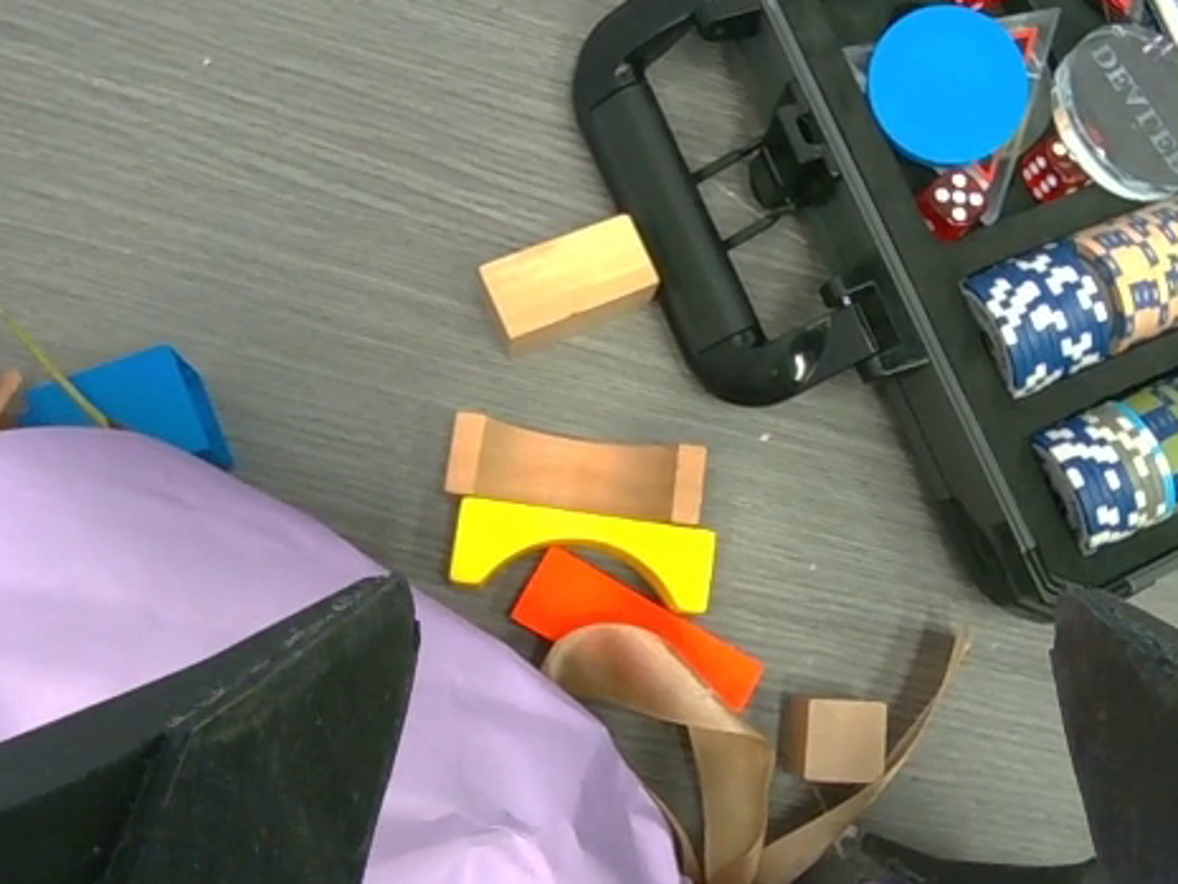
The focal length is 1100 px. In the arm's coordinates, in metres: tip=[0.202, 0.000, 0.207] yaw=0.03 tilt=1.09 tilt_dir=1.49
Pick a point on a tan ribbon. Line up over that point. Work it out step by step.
Tan ribbon: pixel (611, 664)
Where the gripper would land: (604, 650)
Offset right in the image ≈ 0.002 m
Offset up in the image ≈ -0.004 m
Image right, in the arm's axes = (cos(yaw), sin(yaw)) = (cos(0.03), sin(0.03)) = (1.000, 0.030)
Image up, in the arm's axes = (-sin(yaw), cos(yaw)) = (-0.030, 1.000)
Move = offset right * image right + offset up * image up = 0.002 * (1.000, 0.030) + (-0.004) * (-0.030, 1.000) = (0.002, -0.004) m
Goal = tip + move = (0.202, 0.000) + (0.002, -0.004) = (0.204, -0.004) m
Length of the move = sqrt(0.002^2 + (-0.004)^2) = 0.004 m
Lined up before the move (within 0.02 m)? 0.004 < 0.02, so yes
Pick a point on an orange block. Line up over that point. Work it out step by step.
Orange block: pixel (573, 601)
Where the gripper would land: (604, 650)
Offset right in the image ≈ -0.010 m
Offset up in the image ≈ 0.014 m
Image right, in the arm's axes = (cos(yaw), sin(yaw)) = (cos(0.03), sin(0.03)) = (1.000, 0.030)
Image up, in the arm's axes = (-sin(yaw), cos(yaw)) = (-0.030, 1.000)
Move = offset right * image right + offset up * image up = -0.010 * (1.000, 0.030) + 0.014 * (-0.030, 1.000) = (-0.010, 0.014) m
Goal = tip + move = (0.202, 0.000) + (-0.010, 0.014) = (0.192, 0.014) m
Length of the move = sqrt((-0.010)^2 + 0.014^2) = 0.017 m
Lined up before the move (within 0.02 m)? 0.017 < 0.02, so yes
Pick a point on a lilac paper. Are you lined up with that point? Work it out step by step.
Lilac paper: pixel (51, 563)
Where the gripper would land: (604, 650)
Offset right in the image ≈ -0.123 m
Offset up in the image ≈ 0.013 m
Image right, in the arm's axes = (cos(yaw), sin(yaw)) = (cos(0.03), sin(0.03)) = (1.000, 0.030)
Image up, in the arm's axes = (-sin(yaw), cos(yaw)) = (-0.030, 1.000)
Move = offset right * image right + offset up * image up = -0.123 * (1.000, 0.030) + 0.013 * (-0.030, 1.000) = (-0.123, 0.009) m
Goal = tip + move = (0.202, 0.000) + (-0.123, 0.009) = (0.079, 0.009) m
Length of the move = sqrt((-0.123)^2 + 0.009^2) = 0.123 m
Lined up (within 0.02 m)? 0.123 >= 0.02, so no
